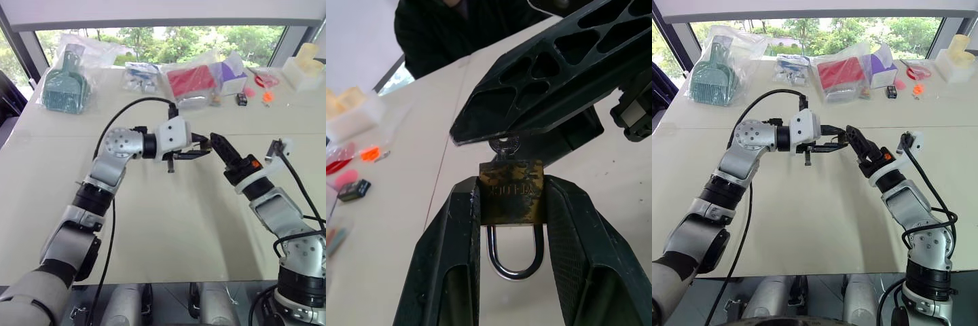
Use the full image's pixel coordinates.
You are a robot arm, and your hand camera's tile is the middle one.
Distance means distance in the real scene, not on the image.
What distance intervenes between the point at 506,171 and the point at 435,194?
0.239 meters

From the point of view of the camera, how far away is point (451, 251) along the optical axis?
0.201ft

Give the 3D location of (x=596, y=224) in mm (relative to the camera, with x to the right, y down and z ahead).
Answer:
(27, 15, 66)

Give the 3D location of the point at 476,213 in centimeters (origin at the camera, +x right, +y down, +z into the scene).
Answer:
(-0.3, 1.5, 7.9)

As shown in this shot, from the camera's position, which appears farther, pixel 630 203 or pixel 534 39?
pixel 630 203

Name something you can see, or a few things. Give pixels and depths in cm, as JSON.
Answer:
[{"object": "brass padlock", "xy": [511, 192], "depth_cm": 9.4}]

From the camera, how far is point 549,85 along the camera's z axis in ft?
0.244

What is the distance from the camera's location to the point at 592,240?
6.3 centimetres

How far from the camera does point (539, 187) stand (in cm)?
9.3

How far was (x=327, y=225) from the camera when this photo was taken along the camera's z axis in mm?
366

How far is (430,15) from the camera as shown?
0.807 meters

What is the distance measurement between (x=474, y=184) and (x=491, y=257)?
34mm

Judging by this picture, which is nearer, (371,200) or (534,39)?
(534,39)

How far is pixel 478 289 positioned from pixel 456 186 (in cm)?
3.1

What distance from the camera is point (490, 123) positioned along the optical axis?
0.090 meters

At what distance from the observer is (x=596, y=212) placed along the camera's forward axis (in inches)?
2.75

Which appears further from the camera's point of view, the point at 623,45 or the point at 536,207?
the point at 536,207

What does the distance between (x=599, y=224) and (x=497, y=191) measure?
3.8 cm
